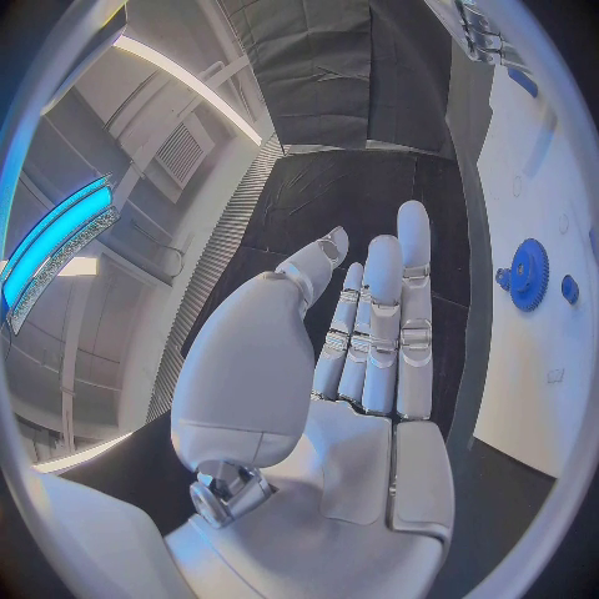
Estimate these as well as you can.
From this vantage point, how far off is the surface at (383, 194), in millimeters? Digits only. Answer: 840
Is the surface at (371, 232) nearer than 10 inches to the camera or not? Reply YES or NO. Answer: NO.
